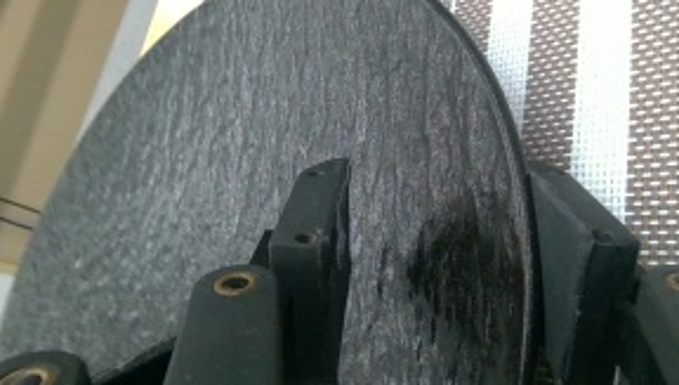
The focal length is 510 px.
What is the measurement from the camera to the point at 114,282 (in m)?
0.191

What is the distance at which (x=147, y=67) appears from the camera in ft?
0.664

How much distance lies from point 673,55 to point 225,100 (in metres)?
0.132

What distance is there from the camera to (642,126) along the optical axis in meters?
0.097

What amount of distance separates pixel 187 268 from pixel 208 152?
39 millimetres

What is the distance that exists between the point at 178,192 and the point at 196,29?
59mm

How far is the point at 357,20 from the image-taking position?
134 millimetres

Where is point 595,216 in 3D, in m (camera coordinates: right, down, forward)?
(0.036, 0.003, 0.069)

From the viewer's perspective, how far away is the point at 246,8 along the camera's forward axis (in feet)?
0.563

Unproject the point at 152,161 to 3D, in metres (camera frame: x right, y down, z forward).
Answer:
(-0.069, -0.011, 0.196)

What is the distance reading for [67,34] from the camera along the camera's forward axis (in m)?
1.285

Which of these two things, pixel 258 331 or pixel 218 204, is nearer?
pixel 258 331

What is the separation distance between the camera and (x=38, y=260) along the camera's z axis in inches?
8.28

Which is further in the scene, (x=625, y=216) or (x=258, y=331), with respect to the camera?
(x=625, y=216)

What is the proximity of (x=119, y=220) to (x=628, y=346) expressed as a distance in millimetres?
180

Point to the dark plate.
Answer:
(267,149)

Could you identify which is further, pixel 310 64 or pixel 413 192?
pixel 310 64

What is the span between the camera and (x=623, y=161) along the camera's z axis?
0.098m
